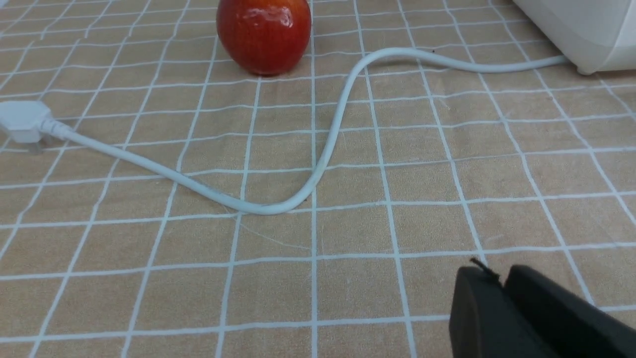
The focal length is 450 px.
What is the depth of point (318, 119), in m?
0.35
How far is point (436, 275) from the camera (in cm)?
24.5
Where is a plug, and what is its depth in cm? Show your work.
Pixel: (22, 122)
Opposite edges: (25, 101), (25, 143)
Span in pixels = 143 − 101 = 42 px
Real span ≈ 3.1 cm
Distance from the camera = focal length × real span / span in pixels = 450 × 3.1 / 42 = 33.2 cm
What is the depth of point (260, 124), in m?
0.34
